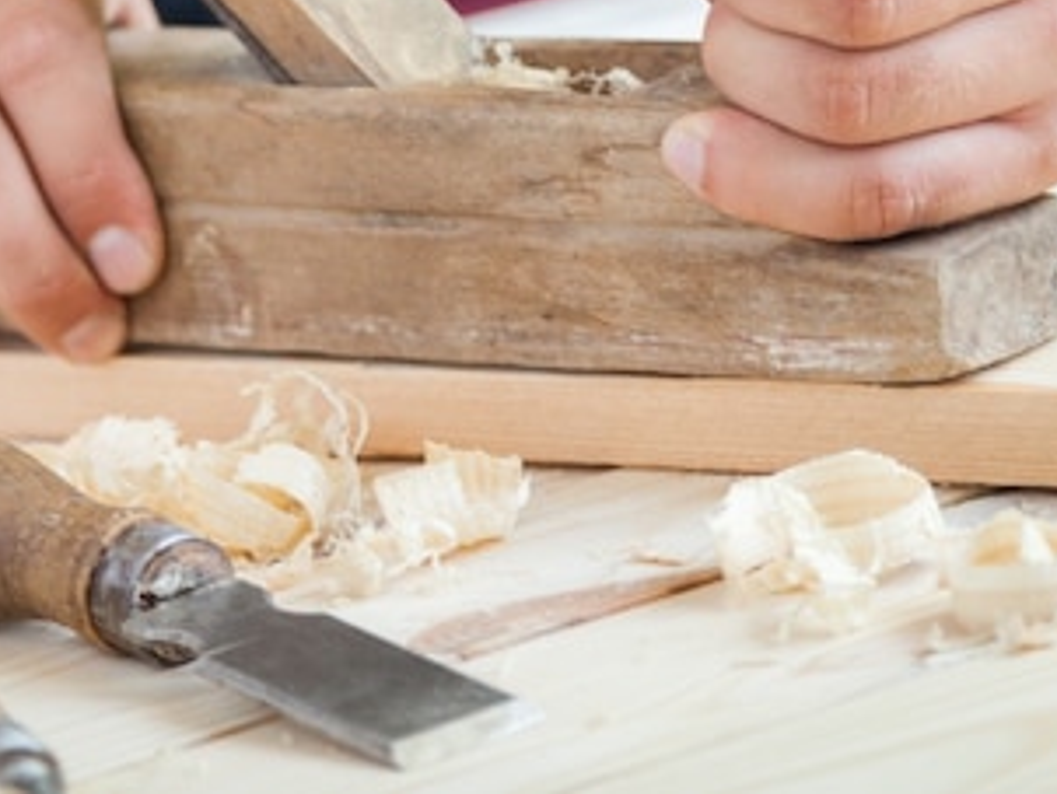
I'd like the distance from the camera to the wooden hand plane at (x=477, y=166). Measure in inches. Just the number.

33.1

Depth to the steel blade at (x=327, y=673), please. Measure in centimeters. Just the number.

72.5

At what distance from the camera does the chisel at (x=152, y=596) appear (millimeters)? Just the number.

753

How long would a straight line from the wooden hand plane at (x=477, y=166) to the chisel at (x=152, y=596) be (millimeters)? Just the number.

126

